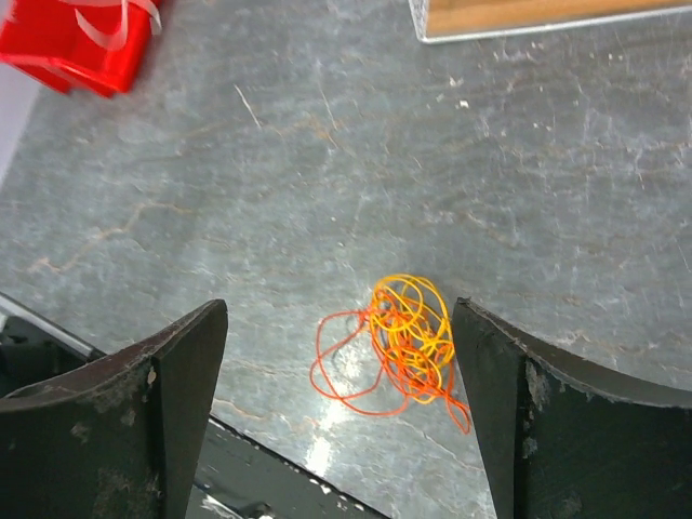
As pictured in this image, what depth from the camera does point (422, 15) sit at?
39.7 centimetres

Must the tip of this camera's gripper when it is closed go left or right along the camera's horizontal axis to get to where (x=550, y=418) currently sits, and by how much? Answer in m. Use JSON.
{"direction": "right", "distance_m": 0.042}

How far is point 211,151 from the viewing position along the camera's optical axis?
0.467 meters

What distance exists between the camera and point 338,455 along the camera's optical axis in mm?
357

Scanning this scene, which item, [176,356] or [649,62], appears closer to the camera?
[176,356]

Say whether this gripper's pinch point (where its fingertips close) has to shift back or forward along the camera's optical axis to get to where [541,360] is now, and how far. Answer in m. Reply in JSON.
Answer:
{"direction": "back", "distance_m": 0.059}

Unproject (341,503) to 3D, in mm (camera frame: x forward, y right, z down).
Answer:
(349, -2, 202)

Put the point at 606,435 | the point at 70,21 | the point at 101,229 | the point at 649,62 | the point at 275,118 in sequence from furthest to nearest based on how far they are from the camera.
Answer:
the point at 70,21, the point at 101,229, the point at 275,118, the point at 649,62, the point at 606,435

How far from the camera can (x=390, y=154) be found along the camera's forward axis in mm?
390

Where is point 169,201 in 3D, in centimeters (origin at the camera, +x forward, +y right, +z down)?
(47.6, -19.7, -6.6)

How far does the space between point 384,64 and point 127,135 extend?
1.083 ft

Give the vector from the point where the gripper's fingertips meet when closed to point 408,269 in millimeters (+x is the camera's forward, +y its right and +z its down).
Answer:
(216, 57, -10)

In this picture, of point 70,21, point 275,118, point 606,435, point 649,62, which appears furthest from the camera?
point 70,21

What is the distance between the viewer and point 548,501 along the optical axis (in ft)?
0.274

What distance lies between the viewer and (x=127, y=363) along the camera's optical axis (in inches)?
3.57

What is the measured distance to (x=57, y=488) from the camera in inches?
2.48

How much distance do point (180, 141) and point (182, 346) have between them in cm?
43.7

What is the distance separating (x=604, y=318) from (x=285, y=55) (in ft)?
1.294

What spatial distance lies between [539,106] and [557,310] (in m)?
0.170

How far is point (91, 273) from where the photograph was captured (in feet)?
1.641

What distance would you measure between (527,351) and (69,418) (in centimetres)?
9.0

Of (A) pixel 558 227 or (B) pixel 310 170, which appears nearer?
(A) pixel 558 227

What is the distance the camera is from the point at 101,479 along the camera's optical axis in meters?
0.072

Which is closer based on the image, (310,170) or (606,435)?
(606,435)

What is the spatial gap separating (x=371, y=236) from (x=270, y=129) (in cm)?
16.6

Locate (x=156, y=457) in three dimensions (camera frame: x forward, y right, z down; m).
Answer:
(0.093, -0.042, 0.044)

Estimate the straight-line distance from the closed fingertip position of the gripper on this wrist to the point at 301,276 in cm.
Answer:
25.4
